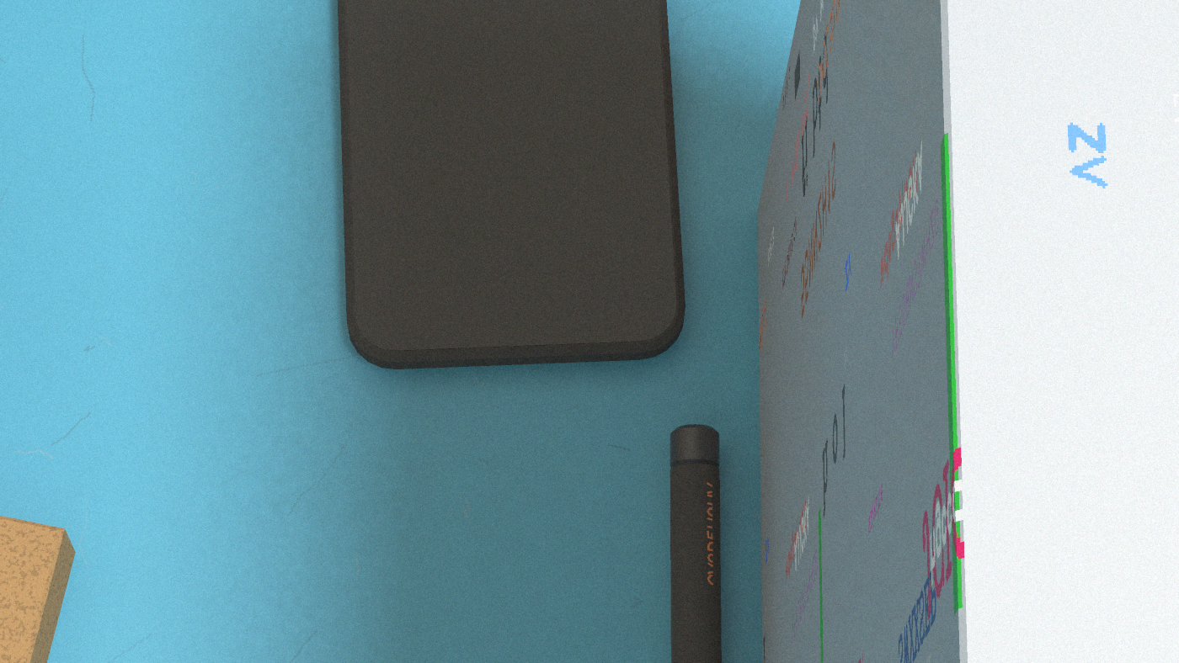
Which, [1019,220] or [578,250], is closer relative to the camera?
[1019,220]

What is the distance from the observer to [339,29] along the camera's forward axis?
74.2 cm

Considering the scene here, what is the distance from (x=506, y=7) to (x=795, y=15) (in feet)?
0.211

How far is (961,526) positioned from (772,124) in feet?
1.147

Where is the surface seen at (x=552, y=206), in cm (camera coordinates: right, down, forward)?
(-0.8, -2.7, 72.9)

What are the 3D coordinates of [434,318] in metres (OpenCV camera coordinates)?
(-0.033, -0.003, 0.720)

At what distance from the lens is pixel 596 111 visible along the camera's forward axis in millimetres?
736

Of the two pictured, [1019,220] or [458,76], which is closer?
[1019,220]

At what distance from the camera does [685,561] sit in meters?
0.703

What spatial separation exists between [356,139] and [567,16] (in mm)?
54

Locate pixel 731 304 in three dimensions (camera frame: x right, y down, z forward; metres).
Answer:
(0.030, -0.006, 0.732)

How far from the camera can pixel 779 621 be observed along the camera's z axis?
663 mm

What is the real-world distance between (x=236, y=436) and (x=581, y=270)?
81 millimetres

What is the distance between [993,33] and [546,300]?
307mm

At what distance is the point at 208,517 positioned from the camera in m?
0.714

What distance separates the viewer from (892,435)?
472mm

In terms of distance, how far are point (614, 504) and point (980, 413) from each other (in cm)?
31.4

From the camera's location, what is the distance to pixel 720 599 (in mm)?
704

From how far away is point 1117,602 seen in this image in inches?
15.75

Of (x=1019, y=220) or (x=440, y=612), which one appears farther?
(x=440, y=612)

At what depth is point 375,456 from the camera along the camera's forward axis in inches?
28.31
